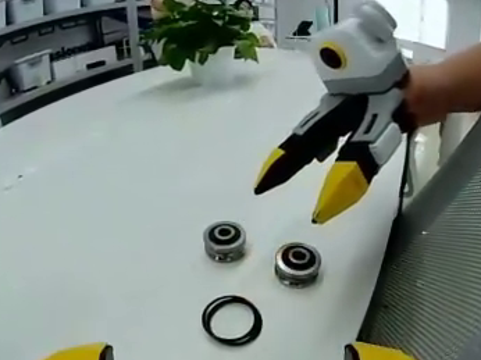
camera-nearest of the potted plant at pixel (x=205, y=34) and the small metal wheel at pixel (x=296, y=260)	small metal wheel
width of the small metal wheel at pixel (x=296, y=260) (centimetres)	3.9
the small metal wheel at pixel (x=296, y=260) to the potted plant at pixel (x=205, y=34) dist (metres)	0.760
